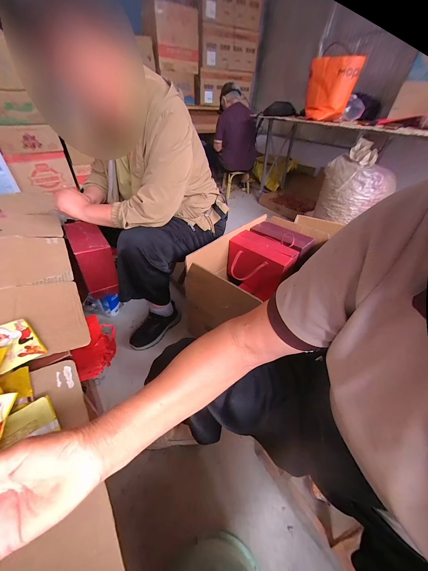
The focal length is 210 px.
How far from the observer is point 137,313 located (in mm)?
1084

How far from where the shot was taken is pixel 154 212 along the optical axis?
0.644 meters

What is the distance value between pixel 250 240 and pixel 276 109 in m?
1.378

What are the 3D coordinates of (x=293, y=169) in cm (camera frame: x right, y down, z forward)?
(80.4, -118.0, 214.4)

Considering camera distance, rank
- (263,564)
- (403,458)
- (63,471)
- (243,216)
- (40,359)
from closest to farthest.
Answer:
(403,458) → (63,471) → (40,359) → (263,564) → (243,216)

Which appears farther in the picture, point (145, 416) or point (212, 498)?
point (212, 498)

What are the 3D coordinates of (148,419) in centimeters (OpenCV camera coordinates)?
(-7.9, 16.1, 25.3)

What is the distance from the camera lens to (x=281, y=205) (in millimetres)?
1938

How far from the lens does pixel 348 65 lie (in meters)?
1.236

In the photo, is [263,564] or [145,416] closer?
[145,416]

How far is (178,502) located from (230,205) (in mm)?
2109

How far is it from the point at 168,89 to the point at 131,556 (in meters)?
1.159

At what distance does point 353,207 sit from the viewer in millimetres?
1271

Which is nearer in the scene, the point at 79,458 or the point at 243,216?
the point at 79,458

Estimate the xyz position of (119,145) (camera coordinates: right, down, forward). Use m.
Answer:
(-0.318, -0.471, 0.711)

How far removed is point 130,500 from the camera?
531mm

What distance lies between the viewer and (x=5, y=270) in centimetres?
52.8

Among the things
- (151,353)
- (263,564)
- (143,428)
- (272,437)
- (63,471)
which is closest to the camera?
(63,471)

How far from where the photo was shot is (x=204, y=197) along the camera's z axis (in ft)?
2.686

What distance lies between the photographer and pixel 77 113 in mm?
625

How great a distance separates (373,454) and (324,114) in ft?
5.924

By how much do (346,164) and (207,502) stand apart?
1653mm

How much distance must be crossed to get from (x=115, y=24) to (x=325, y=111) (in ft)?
4.408
